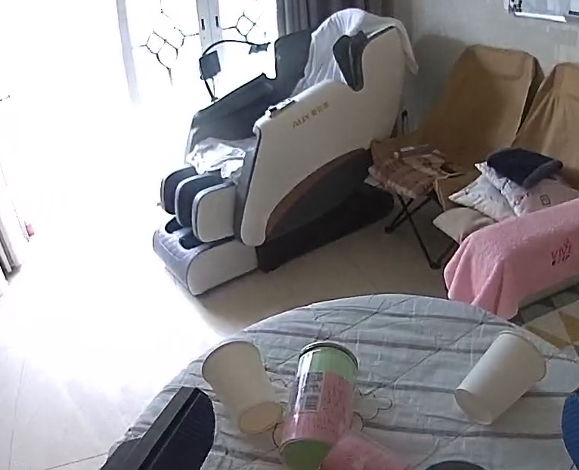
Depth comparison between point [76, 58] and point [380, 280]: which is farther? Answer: point [76, 58]
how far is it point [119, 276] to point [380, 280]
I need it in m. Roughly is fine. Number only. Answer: 1.3
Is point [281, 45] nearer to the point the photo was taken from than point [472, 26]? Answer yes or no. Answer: No.
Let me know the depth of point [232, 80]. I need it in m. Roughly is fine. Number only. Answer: 2.4
